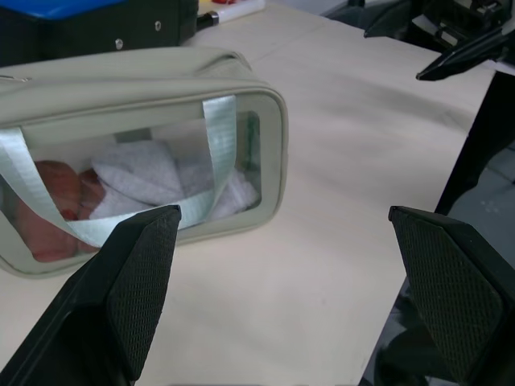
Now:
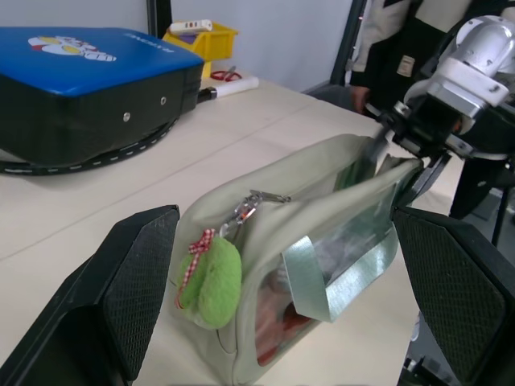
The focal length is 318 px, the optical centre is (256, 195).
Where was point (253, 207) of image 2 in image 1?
moved
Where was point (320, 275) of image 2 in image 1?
moved
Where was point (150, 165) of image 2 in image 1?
hidden
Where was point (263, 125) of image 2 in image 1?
[269, 50]
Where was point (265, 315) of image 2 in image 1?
moved
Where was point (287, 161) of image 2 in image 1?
moved
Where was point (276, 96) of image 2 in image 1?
[284, 18]
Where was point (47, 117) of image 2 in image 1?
[33, 44]
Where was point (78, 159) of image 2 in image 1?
hidden
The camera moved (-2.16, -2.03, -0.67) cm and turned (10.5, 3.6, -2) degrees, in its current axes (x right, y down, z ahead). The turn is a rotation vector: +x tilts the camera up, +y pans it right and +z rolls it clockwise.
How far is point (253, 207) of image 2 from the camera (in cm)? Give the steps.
In image 1: it moved, so can't triangulate
Estimated depth ≈ 20.3 cm
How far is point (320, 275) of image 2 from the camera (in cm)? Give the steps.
In image 1: it moved, so can't triangulate
Estimated depth ≈ 21.4 cm
